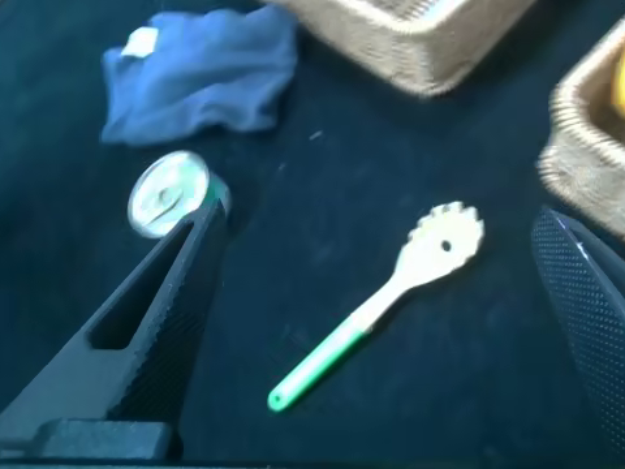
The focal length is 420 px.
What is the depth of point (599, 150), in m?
0.20
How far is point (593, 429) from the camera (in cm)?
22.1
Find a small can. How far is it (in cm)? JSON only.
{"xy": [172, 184], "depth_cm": 31.9}
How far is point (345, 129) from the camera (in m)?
0.33
